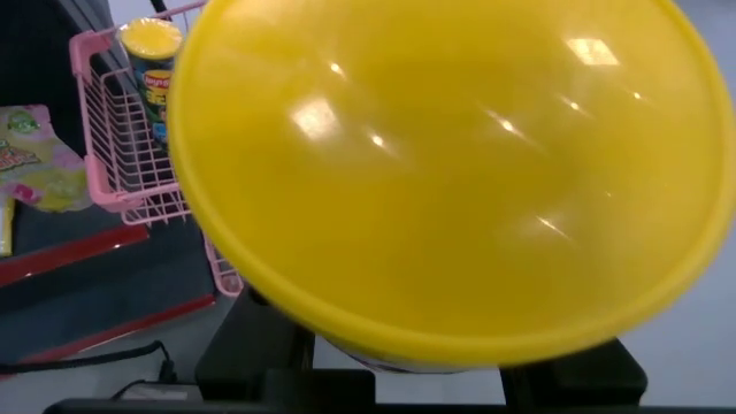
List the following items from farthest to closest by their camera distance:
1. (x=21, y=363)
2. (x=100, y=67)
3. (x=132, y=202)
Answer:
1. (x=21, y=363)
2. (x=100, y=67)
3. (x=132, y=202)

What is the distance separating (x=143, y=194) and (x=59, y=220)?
0.348 m

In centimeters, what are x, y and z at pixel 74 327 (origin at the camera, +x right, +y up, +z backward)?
(-75.2, -30.9, -99.0)

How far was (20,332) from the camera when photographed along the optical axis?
97.3 centimetres

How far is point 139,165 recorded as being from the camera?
0.618 meters

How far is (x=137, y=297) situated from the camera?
102.6 cm

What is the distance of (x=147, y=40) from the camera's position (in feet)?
1.557

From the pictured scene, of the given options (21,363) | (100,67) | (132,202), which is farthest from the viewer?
(21,363)

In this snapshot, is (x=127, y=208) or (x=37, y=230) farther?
(x=37, y=230)

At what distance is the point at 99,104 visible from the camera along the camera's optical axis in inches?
23.04

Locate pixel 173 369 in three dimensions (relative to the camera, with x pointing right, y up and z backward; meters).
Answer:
(-0.528, -0.447, -1.055)

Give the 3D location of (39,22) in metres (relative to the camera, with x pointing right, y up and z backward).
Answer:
(-0.471, 0.271, -0.555)

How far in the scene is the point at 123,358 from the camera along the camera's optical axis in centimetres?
104.1

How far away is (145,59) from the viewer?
474 mm

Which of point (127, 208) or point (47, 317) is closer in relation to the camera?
point (127, 208)

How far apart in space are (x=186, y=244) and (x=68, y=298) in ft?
1.047

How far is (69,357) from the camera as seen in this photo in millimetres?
1028

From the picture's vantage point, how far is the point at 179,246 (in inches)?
42.43

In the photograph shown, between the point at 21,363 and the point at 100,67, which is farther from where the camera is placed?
the point at 21,363

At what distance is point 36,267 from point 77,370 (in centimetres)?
51.1

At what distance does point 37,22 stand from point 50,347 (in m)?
0.821

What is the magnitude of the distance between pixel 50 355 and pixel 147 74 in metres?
0.937

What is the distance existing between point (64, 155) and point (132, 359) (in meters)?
0.691
